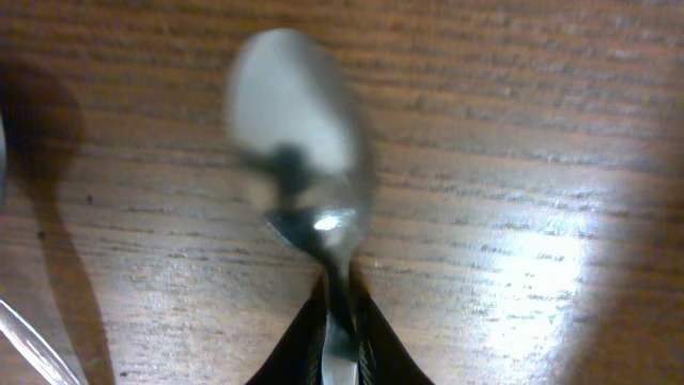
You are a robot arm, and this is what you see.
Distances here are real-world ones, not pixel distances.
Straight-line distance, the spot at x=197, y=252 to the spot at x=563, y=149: 3.5 inches.
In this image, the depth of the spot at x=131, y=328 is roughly 4.1 inches.
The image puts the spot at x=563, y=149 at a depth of 2.9 inches.
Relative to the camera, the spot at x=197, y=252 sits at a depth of 3.5 inches.
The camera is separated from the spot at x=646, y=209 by 3.1 inches.
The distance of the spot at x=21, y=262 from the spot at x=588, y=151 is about 5.6 inches.
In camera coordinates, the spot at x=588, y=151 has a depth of 2.9 inches.
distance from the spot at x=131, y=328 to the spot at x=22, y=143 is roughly 2.3 inches
